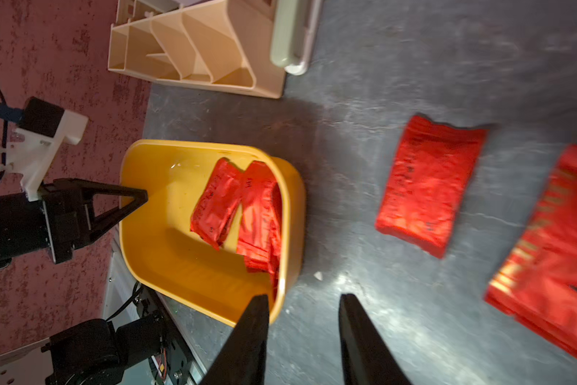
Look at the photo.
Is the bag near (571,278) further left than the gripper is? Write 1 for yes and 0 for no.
0
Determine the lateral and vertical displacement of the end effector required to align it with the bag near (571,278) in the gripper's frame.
right: 15.8 centimeters, down: 2.8 centimeters
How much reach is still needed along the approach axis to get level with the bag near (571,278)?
4.1 centimeters
